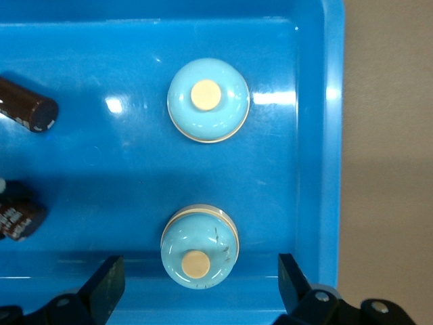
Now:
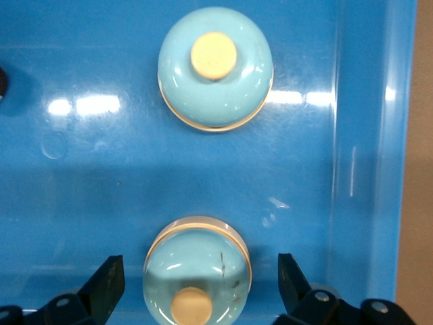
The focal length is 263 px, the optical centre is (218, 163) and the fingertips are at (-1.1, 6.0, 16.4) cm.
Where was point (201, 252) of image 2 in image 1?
[201, 228]
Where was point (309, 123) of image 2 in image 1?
[278, 134]
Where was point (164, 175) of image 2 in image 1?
[173, 175]
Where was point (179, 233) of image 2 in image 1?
[185, 216]
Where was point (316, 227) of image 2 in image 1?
[285, 210]
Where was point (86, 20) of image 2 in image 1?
[113, 64]
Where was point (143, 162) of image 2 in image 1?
[157, 166]
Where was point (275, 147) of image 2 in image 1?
[254, 152]
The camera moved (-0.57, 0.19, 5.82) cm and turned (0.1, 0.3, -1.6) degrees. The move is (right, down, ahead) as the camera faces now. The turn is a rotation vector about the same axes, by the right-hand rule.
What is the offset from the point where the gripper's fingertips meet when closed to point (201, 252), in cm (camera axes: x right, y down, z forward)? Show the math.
In image 1: (201, 228)
Lens distortion: small
Without the rotation = (201, 228) rotated by (-0.1, -0.3, 1.6) degrees = (198, 228)
Parallax in y = 228 - 252 = -24 px
Pixels from centre = 228 - 163 = 65 px
Depth = (focal length * move down - pixels from centre * move ahead) / parallax = (263 * 0.19 - 65 * 5.82) / (-24) = (49.97 - 378.3) / (-24) = -328.33 / (-24) = 13.7 cm
Right of the camera = (x - centre x) * depth / focal length = (201 - 218) * 13.7 / 263 = -0.9 cm
Down from the camera = (y - centre y) * depth / focal length = (252 - 163) * 13.7 / 263 = 4.6 cm
From the fingertips = (right, down, depth) - fingertips = (-0.9, 4.6, 13.7) - (-1.1, 6.0, 16.4) = (0.2, -1.4, -2.7) cm
Is that point where the fingertips would close? maybe
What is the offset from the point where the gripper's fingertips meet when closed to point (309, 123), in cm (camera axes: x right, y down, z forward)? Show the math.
In image 1: (278, 134)
Lens distortion: small
Without the rotation = (278, 134) rotated by (-0.1, -0.3, 1.6) degrees = (277, 136)
Parallax in x = 277 - 309 = -32 px
Pixels from centre = 277 - 218 = 59 px
Depth = (focal length * move right - pixels from centre * move ahead) / parallax = (263 * (-0.57) - 59 * 5.82) / (-32) = (-149.91 - 343.38) / (-32) = -493.29 / (-32) = 15.4 cm
Right of the camera = (x - centre x) * depth / focal length = (309 - 218) * 15.4 / 263 = 5.3 cm
Down from the camera = (y - centre y) * depth / focal length = (123 - 163) * 15.4 / 263 = -2.3 cm
From the fingertips = (right, down, depth) - fingertips = (5.3, -2.3, 15.4) - (-1.1, 6.0, 16.4) = (6.4, -8.3, -1.0) cm
Is that point where the fingertips would close? no
